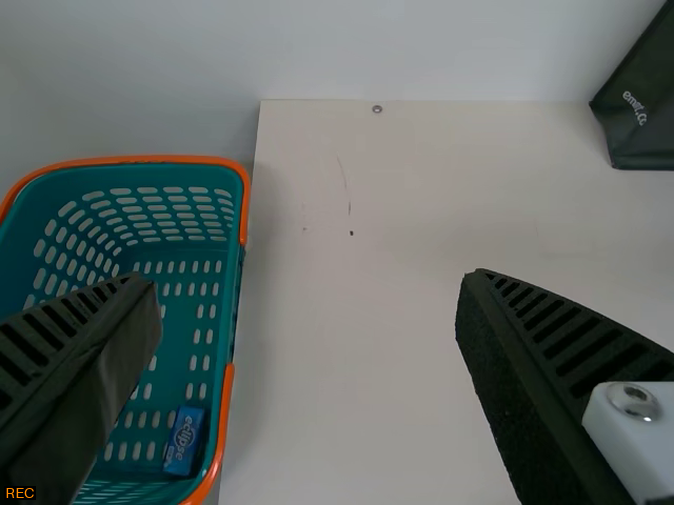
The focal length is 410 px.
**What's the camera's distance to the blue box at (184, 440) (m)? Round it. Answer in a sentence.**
The distance from the camera to the blue box at (184, 440) comes out to 0.50 metres.

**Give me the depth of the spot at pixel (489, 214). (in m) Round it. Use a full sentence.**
Seen from the camera, the spot at pixel (489, 214) lies at a depth of 0.51 metres.

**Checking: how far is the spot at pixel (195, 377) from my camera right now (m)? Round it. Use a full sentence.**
From where the picture was taken, the spot at pixel (195, 377) is about 0.56 metres away.

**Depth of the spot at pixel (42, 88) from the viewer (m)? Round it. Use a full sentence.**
By my estimate, the spot at pixel (42, 88) is 0.58 metres from the camera.

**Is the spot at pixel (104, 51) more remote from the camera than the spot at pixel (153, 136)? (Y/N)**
N.

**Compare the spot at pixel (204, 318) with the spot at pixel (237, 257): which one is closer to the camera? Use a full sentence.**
Comparing the spot at pixel (204, 318) with the spot at pixel (237, 257), the nearer to the camera is the spot at pixel (237, 257).

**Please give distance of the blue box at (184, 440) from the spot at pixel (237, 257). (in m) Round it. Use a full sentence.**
From the blue box at (184, 440) to the spot at pixel (237, 257) it is 0.26 metres.

